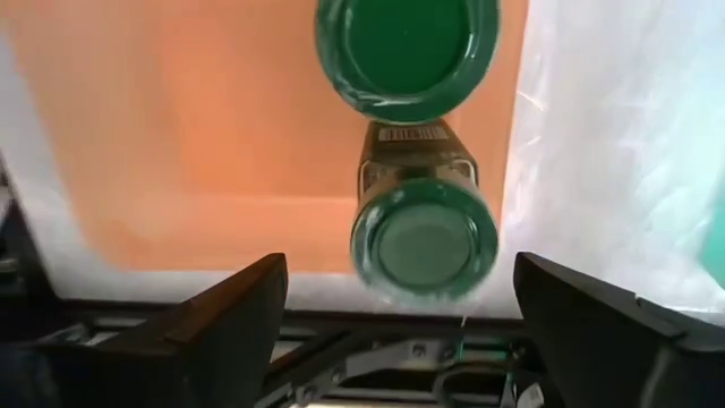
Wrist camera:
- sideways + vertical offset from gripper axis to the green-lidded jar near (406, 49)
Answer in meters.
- left 0.001 m / up 0.060 m
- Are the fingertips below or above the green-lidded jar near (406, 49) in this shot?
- below
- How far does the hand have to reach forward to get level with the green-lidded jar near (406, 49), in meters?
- 0.005 m
